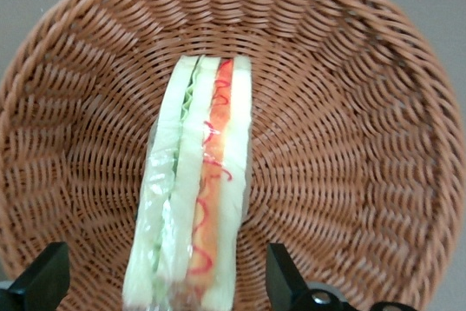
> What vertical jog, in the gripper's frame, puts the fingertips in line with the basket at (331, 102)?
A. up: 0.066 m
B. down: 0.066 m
A
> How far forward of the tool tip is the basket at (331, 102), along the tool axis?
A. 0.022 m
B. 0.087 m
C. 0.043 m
B
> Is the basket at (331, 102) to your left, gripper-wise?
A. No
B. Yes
A
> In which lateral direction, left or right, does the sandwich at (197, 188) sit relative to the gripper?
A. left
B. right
B
